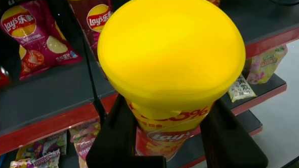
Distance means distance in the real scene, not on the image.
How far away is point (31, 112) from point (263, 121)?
143.6 centimetres

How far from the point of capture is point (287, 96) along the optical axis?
1.327 meters

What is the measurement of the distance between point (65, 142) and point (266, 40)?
85.2cm

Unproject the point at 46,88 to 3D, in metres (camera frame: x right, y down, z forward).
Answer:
(-0.257, 0.012, 0.412)

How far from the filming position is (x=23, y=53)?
43.2 cm

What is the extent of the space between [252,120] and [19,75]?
1334 millimetres

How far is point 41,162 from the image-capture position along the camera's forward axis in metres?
0.670

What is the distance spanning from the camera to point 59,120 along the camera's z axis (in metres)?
0.353

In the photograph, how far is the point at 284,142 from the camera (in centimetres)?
113.0

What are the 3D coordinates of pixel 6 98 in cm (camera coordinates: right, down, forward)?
(-35.2, 3.6, 41.0)

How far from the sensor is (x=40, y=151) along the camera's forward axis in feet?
2.401

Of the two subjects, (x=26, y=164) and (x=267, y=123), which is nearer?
(x=26, y=164)

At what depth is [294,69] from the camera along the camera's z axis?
147.5cm

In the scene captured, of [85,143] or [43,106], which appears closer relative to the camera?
[43,106]

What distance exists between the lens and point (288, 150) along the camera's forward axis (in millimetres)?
1096

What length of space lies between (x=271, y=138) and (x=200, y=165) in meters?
0.578

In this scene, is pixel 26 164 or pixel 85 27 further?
pixel 26 164

